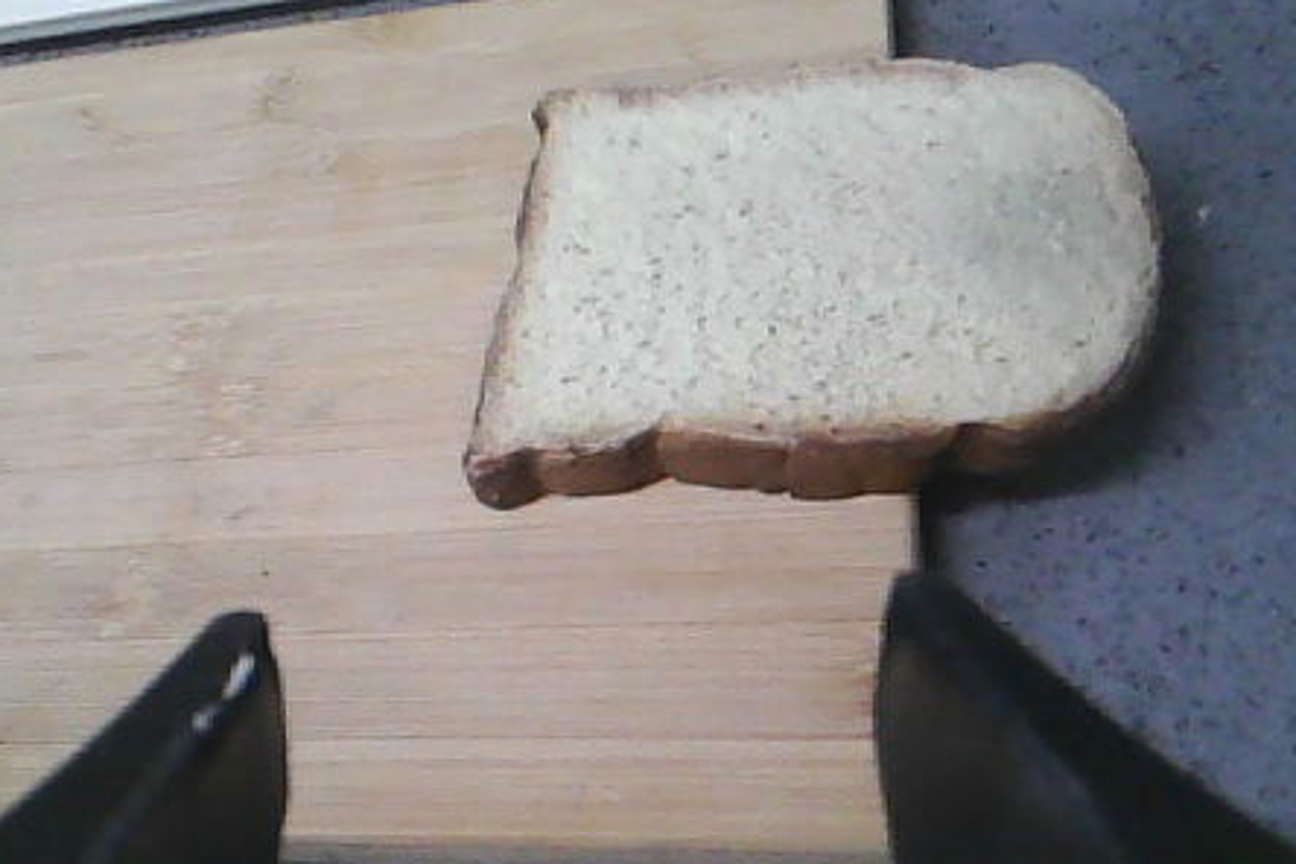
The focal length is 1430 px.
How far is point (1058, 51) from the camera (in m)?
0.370
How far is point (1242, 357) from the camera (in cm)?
30.3
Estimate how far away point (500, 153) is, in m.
0.376
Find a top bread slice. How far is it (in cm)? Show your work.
Pixel: (836, 281)
Endpoints: (510, 289), (1158, 271)
Size in pixels = √((1158 − 510)² + (289 − 271)²) = 648 px
True size ≈ 13.4 cm
Distance = focal length × true size ÷ size in pixels = 1430 × 13.4 ÷ 648 = 29.6 cm
